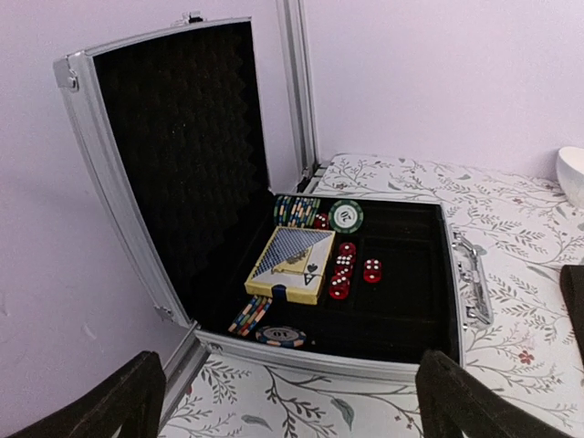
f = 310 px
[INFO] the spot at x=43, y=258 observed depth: 162 mm
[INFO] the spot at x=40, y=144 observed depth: 151 mm
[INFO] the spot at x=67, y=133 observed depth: 167 mm
